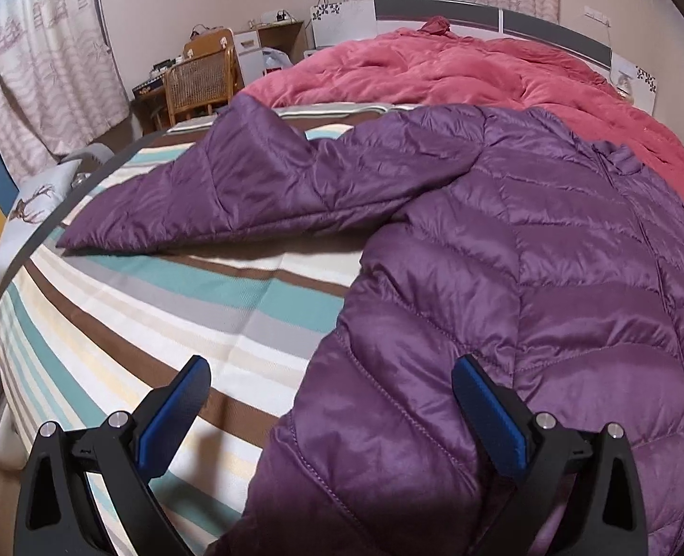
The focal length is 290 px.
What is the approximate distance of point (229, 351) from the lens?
5.56 inches

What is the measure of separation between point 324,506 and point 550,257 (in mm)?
155

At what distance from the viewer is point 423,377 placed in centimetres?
10.1

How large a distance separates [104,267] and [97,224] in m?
0.057

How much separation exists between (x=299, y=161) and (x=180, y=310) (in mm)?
120

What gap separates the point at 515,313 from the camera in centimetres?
11.3

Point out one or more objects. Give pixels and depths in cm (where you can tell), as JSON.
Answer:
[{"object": "striped bed", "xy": [163, 301], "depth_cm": 17.0}, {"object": "headboard", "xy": [546, 30]}, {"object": "pink quilt", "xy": [473, 67], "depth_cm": 51.2}, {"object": "purple quilted jacket", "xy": [521, 291], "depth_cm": 12.1}, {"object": "wicker chair", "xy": [201, 82], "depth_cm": 98.2}]

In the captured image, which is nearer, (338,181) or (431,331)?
(431,331)

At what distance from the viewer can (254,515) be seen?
68 millimetres

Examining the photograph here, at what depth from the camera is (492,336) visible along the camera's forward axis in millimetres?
107

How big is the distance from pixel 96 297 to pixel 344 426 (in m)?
0.222

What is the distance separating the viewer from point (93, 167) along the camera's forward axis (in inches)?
28.63

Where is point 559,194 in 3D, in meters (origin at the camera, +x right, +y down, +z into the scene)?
(0.160, -0.061, 0.165)

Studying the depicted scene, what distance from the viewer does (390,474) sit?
7.9 cm

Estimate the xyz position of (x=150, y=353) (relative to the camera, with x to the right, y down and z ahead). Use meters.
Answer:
(-0.113, 0.045, 0.143)

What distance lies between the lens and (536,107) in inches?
10.26

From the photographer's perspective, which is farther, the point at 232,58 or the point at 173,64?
the point at 173,64

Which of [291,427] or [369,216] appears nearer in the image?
[291,427]
